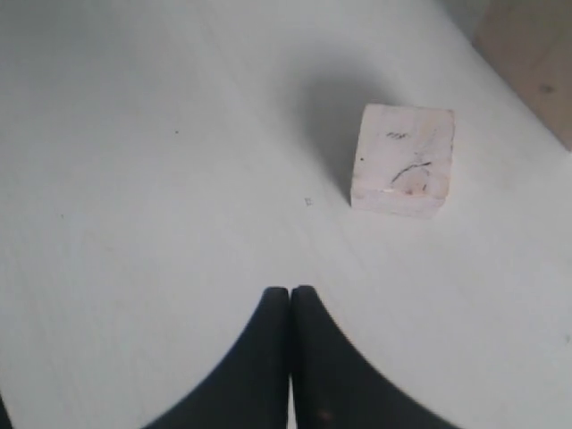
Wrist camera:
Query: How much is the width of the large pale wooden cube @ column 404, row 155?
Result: That'd be about 4.0 cm.
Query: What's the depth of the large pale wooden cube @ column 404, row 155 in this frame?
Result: Roughly 19.1 cm from the viewpoint.
